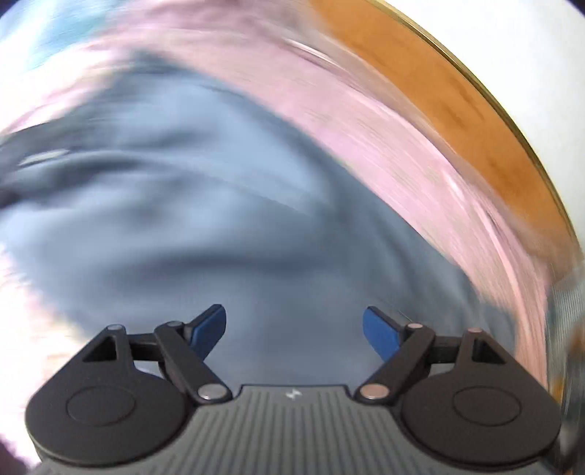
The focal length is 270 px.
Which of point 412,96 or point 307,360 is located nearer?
point 307,360

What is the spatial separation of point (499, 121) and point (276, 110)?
51.2 centimetres

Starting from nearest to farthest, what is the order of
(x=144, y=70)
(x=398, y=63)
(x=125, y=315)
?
(x=125, y=315)
(x=144, y=70)
(x=398, y=63)

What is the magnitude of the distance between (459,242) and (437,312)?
203 millimetres

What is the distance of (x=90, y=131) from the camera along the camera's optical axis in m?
0.223

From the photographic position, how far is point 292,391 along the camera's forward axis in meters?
0.061

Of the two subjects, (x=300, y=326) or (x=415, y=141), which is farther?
(x=415, y=141)

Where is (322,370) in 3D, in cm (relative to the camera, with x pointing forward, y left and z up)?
(23.2, -2.5, -10.7)

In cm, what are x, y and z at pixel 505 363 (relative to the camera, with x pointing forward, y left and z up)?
(6.2, -6.6, -3.5)

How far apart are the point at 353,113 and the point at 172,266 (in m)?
0.444

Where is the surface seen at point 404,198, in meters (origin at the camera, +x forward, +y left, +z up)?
(0.437, -0.186, 0.089)

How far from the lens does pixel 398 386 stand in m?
0.062

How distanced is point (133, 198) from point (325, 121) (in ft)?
1.076

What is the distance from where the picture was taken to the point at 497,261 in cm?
53.5

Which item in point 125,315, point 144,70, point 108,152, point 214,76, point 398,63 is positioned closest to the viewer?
point 125,315

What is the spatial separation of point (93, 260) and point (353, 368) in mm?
253

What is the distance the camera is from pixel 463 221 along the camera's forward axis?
51.6cm

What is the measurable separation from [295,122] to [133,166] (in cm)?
23.6

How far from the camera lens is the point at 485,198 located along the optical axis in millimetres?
594

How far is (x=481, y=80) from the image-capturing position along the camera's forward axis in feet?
1.338

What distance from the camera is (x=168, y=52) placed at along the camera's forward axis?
1.097ft

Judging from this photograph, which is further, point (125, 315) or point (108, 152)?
point (108, 152)

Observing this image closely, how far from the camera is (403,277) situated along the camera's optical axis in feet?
1.108
